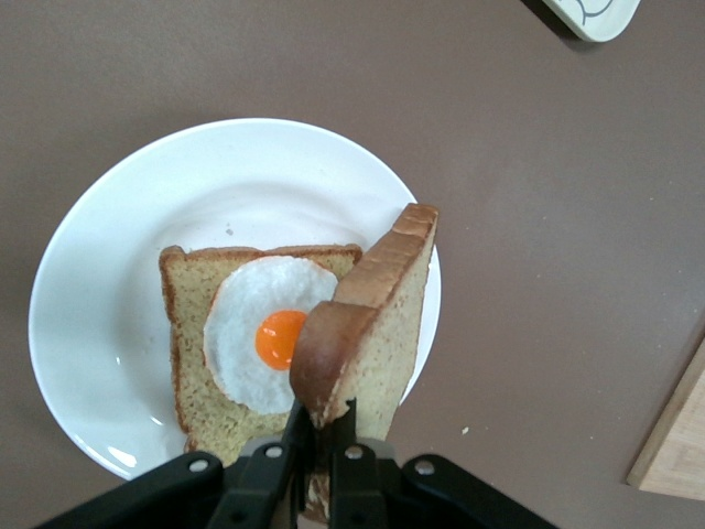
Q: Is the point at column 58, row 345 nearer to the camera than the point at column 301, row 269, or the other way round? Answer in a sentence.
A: The point at column 58, row 345 is closer to the camera.
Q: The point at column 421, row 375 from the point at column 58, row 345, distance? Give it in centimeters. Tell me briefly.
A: Roughly 24 cm in a straight line.
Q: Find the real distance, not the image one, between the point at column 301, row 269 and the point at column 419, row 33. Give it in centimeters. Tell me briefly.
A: Roughly 16 cm in a straight line.
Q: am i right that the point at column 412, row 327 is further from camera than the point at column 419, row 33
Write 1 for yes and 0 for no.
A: 0
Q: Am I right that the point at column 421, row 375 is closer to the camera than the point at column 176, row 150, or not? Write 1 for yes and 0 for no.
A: 0
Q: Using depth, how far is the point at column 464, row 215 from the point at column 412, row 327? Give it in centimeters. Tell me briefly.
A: roughly 15 cm
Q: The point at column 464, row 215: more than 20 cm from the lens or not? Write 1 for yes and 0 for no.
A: 1
